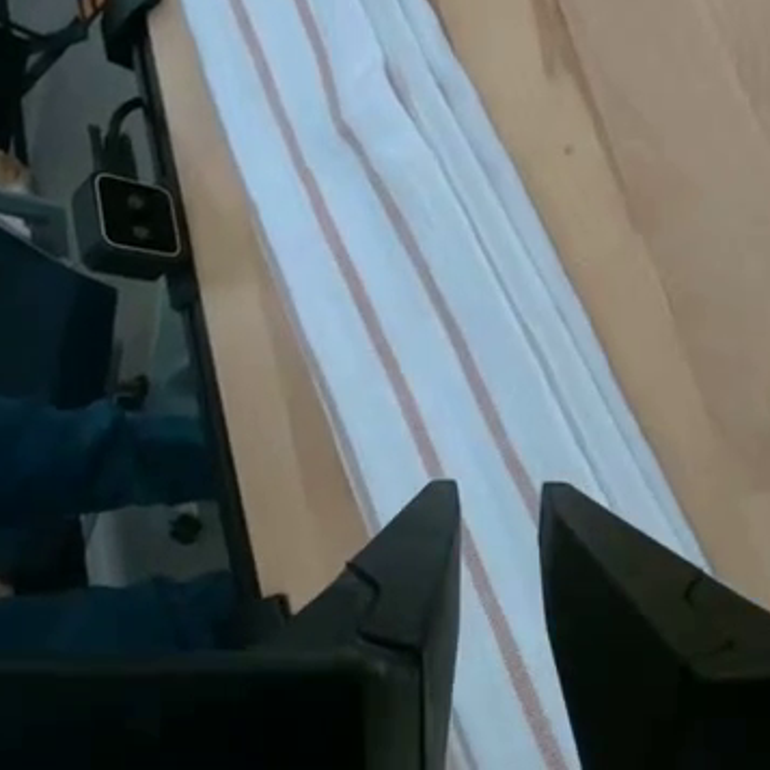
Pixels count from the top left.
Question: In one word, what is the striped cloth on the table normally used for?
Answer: Drying

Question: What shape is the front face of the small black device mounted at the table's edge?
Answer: It is a square with rounded corners.

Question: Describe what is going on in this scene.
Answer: A black two-fingered gripper is reaching over a folded white cloth with reddish-brown stripes, which lies on a wooden table. Beyond the table's edge on the left are a small black device and what looks like a person in dark blue clothing.

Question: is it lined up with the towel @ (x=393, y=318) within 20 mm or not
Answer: No

